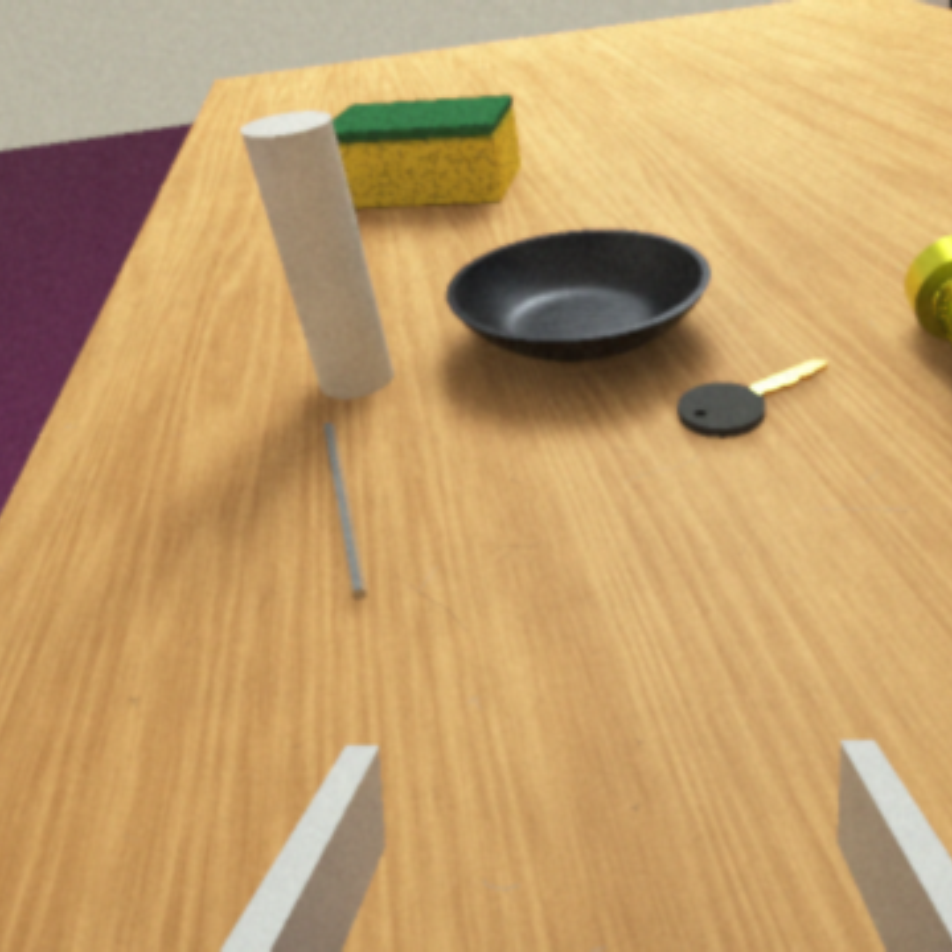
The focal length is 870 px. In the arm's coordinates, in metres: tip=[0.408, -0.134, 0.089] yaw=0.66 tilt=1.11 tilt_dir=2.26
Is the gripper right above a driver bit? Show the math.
Driver bit: pixel (345, 514)
Going straight down, the gripper lands at: (626, 927)
Error right in the image ≈ -0.074 m
Error up in the image ≈ 0.115 m
Image right, in the arm's axes = (cos(yaw), sin(yaw)) = (cos(0.66), sin(0.66)) = (0.790, 0.613)
Image up, in the arm's axes = (-sin(yaw), cos(yaw)) = (-0.613, 0.790)
Move = error right · image right + error up · image up = -0.074 · (0.790, 0.613) + 0.115 · (-0.613, 0.790) = (-0.129, 0.045) m
New position = tip + move = (0.408, -0.134) + (-0.129, 0.045) = (0.279, -0.089) m
Distance to move = √((-0.129)² + 0.045²) = 0.137 m
Lined up (within 0.02 m)? 0.137 ≥ 0.02, so no
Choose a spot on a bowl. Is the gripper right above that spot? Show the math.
Bowl: pixel (580, 292)
Going straight down, the gripper lands at: (626, 927)
Error right in the image ≈ -0.011 m
Error up in the image ≈ 0.247 m
Image right, in the arm's axes = (cos(yaw), sin(yaw)) = (cos(0.66), sin(0.66)) = (0.790, 0.613)
Image up, in the arm's axes = (-sin(yaw), cos(yaw)) = (-0.613, 0.790)
Move = error right · image right + error up · image up = -0.011 · (0.790, 0.613) + 0.247 · (-0.613, 0.790) = (-0.160, 0.188) m
New position = tip + move = (0.408, -0.134) + (-0.160, 0.188) = (0.248, 0.054) m
Distance to move = √((-0.160)² + 0.188²) = 0.247 m
Lined up (within 0.02 m)? 0.247 ≥ 0.02, so no
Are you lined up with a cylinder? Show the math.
Cylinder: pixel (321, 249)
Going straight down, the gripper lands at: (626, 927)
Error right in the image ≈ -0.086 m
Error up in the image ≈ 0.184 m
Image right, in the arm's axes = (cos(yaw), sin(yaw)) = (cos(0.66), sin(0.66)) = (0.790, 0.613)
Image up, in the arm's axes = (-sin(yaw), cos(yaw)) = (-0.613, 0.790)
Move = error right · image right + error up · image up = -0.086 · (0.790, 0.613) + 0.184 · (-0.613, 0.790) = (-0.181, 0.093) m
New position = tip + move = (0.408, -0.134) + (-0.181, 0.093) = (0.227, -0.041) m
Distance to move = √((-0.181)² + 0.093²) = 0.203 m
Lined up (within 0.02 m)? 0.203 ≥ 0.02, so no
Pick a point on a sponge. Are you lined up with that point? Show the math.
Sponge: pixel (429, 152)
Going straight down, the gripper lands at: (626, 927)
Error right in the image ≈ -0.087 m
Error up in the image ≈ 0.374 m
Image right, in the arm's axes = (cos(yaw), sin(yaw)) = (cos(0.66), sin(0.66)) = (0.790, 0.613)
Image up, in the arm's axes = (-sin(yaw), cos(yaw)) = (-0.613, 0.790)
Move = error right · image right + error up · image up = -0.087 · (0.790, 0.613) + 0.374 · (-0.613, 0.790) = (-0.298, 0.242) m
New position = tip + move = (0.408, -0.134) + (-0.298, 0.242) = (0.110, 0.108) m
Distance to move = √((-0.298)² + 0.242²) = 0.384 m
Lined up (within 0.02 m)? 0.384 ≥ 0.02, so no
